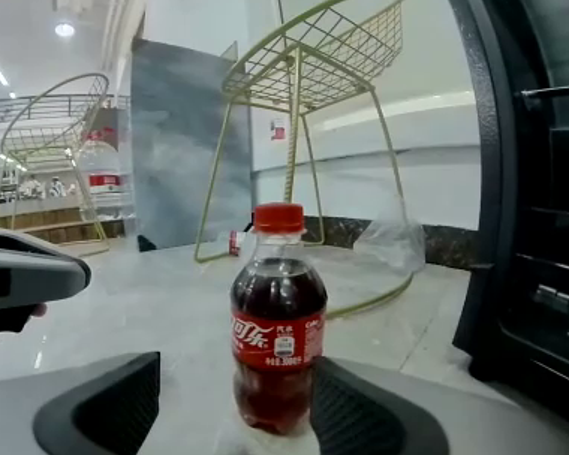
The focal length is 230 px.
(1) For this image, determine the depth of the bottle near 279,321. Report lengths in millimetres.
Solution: 110 mm from the camera.
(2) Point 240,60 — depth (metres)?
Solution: Looks like 0.381 m.
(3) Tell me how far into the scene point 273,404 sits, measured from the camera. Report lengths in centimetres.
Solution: Estimated at 11.9 cm.
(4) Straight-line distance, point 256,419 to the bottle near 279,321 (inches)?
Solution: They're about 3.3 in apart.
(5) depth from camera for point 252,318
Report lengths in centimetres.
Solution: Its depth is about 11.3 cm.
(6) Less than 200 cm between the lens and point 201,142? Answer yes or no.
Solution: yes
